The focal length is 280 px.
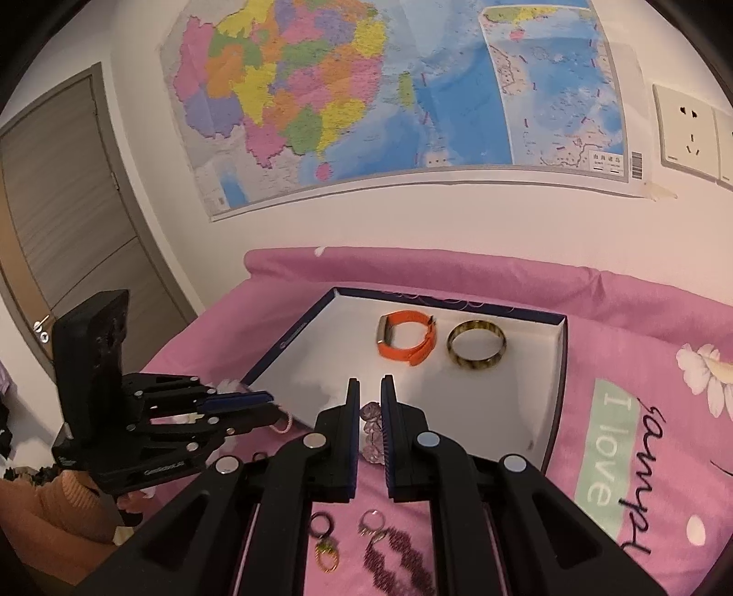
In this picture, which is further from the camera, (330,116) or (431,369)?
(330,116)

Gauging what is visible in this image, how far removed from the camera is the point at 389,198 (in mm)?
363

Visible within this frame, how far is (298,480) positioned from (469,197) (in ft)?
1.085

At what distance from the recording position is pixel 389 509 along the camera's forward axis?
0.173 m

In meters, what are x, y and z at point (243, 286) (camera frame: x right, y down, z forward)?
(-0.270, -0.067, 0.567)

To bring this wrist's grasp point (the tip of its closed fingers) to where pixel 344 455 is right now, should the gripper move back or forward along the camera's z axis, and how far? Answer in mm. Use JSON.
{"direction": "back", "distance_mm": 54}

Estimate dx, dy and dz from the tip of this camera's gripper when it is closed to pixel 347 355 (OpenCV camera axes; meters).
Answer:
(-0.025, 0.006, 0.184)

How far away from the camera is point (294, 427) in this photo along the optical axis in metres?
0.254

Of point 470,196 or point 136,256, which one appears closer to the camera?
point 470,196

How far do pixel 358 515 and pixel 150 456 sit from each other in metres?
0.151

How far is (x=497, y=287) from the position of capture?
1.047ft

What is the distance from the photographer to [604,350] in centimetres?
20.0

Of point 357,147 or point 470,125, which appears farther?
point 357,147

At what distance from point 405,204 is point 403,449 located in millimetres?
341

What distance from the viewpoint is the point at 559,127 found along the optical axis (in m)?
0.181

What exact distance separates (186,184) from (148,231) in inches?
26.11

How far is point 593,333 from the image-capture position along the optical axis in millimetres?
217

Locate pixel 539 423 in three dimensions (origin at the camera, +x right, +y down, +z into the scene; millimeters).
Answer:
(139, 86, 186)

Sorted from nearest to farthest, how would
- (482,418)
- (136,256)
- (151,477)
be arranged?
(151,477)
(482,418)
(136,256)

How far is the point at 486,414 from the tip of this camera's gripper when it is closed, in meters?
0.135

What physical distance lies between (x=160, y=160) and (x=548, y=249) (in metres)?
1.163

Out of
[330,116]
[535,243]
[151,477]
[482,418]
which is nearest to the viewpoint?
[151,477]

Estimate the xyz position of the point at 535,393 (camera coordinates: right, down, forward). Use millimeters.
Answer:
(146, 66, 208)

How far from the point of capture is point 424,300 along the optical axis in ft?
1.030

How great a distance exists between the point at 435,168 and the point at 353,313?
214mm

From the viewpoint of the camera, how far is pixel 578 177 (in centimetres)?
20.2

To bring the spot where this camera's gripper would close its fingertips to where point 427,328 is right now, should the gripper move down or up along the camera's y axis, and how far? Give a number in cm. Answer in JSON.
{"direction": "up", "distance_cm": 2.5}
